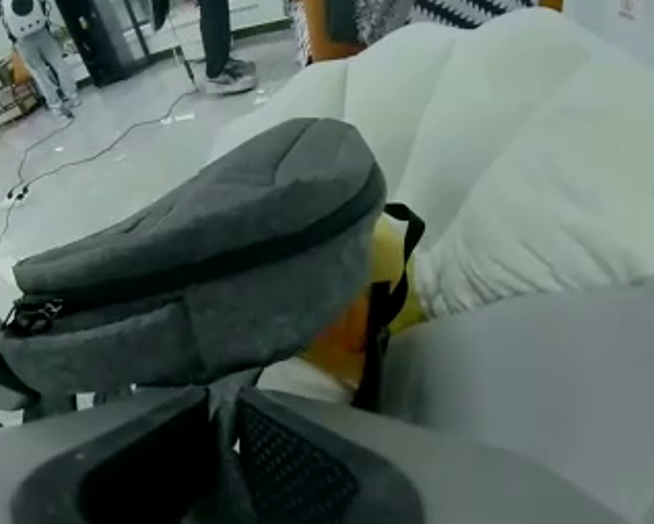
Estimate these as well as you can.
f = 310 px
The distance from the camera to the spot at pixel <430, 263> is 473 mm.
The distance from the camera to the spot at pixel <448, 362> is 282 mm.
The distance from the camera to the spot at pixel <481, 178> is 389 mm.
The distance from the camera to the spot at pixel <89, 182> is 1069 mm.
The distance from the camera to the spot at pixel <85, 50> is 1959 mm.
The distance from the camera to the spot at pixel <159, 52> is 2347 mm.
